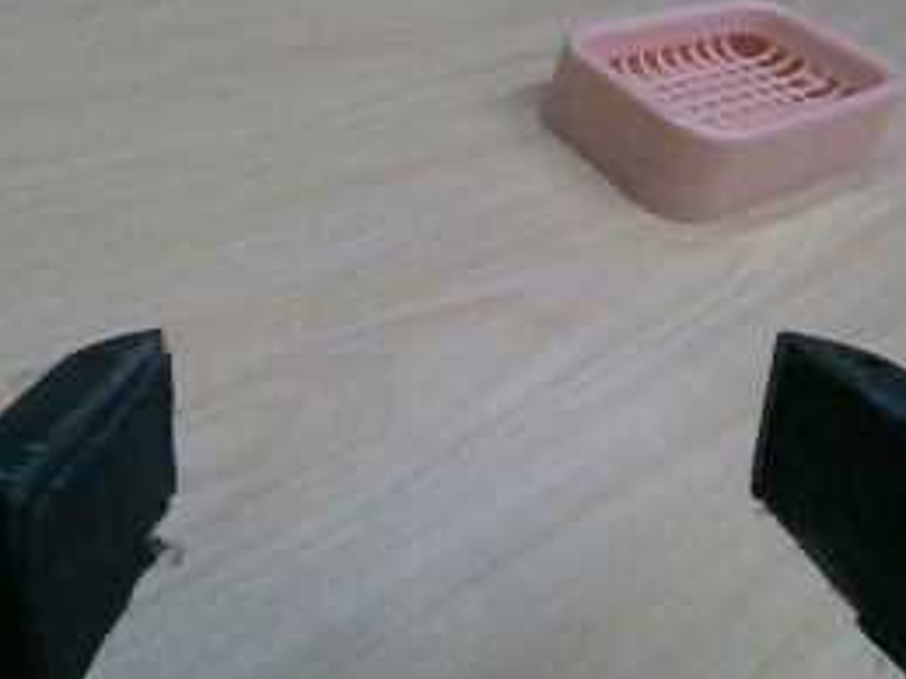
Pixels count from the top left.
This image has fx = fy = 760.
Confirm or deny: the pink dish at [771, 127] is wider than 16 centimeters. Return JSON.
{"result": false}
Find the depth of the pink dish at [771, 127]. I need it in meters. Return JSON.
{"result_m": 0.248}
